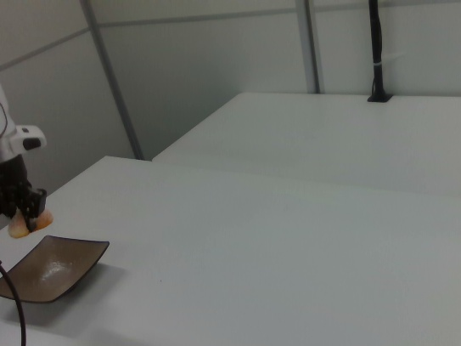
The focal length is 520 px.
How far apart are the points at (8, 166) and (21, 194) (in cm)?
7.2
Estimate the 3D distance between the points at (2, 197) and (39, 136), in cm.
15.3
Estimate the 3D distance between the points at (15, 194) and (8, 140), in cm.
12.1
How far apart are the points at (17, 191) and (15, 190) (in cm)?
0.5
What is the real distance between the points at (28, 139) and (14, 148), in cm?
3.1
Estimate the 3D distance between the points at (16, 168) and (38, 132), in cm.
8.3
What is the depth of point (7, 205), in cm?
105.6
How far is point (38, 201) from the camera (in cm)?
103.9
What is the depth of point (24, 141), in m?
0.989
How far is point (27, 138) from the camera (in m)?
0.991
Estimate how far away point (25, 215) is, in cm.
106.7
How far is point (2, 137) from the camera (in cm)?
95.5
